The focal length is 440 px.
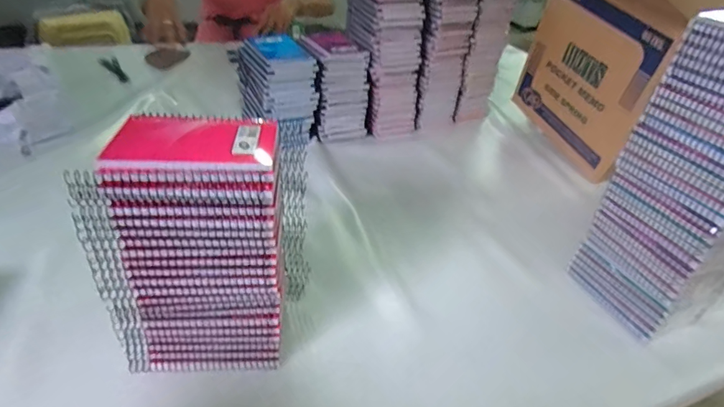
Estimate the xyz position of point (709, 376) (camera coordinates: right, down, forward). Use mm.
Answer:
(392, 196, 498)

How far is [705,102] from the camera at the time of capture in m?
0.43

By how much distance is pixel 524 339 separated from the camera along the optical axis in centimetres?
56.2

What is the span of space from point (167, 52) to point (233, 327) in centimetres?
99.4

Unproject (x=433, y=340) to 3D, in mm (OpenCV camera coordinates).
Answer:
(84, 163, 524)

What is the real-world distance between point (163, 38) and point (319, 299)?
36.40 inches

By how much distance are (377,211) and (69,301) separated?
1.416ft

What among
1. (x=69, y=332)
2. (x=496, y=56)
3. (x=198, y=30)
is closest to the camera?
(x=69, y=332)

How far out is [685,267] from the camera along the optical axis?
47.3 centimetres

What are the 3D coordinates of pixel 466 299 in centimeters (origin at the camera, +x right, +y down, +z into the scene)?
(14.6, 13.4, 61.9)

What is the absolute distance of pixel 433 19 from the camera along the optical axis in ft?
2.58

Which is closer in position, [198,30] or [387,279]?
[387,279]

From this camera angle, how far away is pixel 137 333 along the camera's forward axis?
0.43 metres

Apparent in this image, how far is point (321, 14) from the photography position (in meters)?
1.38

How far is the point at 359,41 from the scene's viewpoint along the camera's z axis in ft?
2.57

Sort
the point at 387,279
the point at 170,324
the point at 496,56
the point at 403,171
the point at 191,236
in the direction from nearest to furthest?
the point at 191,236, the point at 170,324, the point at 387,279, the point at 403,171, the point at 496,56

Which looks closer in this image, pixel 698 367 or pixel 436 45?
pixel 698 367

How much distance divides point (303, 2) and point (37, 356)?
1131 millimetres

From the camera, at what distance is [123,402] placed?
0.43m

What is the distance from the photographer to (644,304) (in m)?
0.52

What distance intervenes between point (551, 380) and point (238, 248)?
1.248 ft

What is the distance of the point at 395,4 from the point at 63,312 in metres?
0.66
